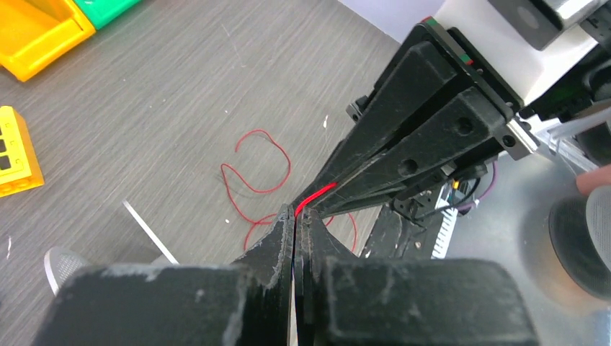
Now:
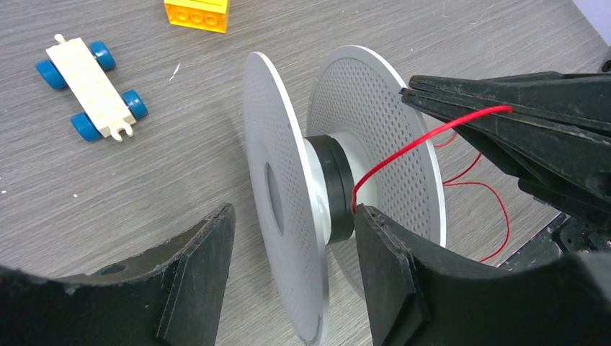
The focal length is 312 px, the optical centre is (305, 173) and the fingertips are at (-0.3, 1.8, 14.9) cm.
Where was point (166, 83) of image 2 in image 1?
[5, 264]
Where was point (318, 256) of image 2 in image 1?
out of view
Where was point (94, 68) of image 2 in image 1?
out of view
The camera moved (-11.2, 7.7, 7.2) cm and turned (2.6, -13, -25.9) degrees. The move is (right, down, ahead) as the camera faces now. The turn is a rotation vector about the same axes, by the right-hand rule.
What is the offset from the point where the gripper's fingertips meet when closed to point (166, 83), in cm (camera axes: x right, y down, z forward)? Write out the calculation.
In image 1: (5, 264)
Lens distortion: small
Without the rotation = (5, 264) rotated by (-2.6, 13, 25.9) degrees = (106, 158)
Shift in y = 158 − 83 = 75 px
Pixels from centre = 158 − 173 = -15 px
Depth = (focal length × move down − pixels from centre × move ahead) ÷ shift = (312 × 7.7 − (-15) × 7.2) ÷ 75 = (2402.4 − (-108)) ÷ 75 = 2510.4 ÷ 75 = 33.5 cm
Right of the camera ≈ -15.1 cm
Down from the camera ≈ -9.7 cm
Offset = (right, down, depth) − fingertips = (-15.1, -9.7, 33.5) − (-0.3, 1.8, 14.9) = (-14.8, -11.5, 18.6) cm
Between the fingers? no
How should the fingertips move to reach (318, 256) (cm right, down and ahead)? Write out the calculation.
In image 1: out of view, so can't triangulate
Depth by eye ≈ 13.5 cm
Right of the camera = (x − centre x) × depth ÷ focal length = (318 − 305) × 13.5 ÷ 312 = 0.6 cm
Down from the camera = (y − centre y) × depth ÷ focal length = (256 − 173) × 13.5 ÷ 312 = 3.6 cm
Offset = (right, down, depth) − fingertips = (0.6, 3.6, 13.5) − (-0.3, 1.8, 14.9) = (0.9, 1.8, -1.4) cm
Between the fingers? yes
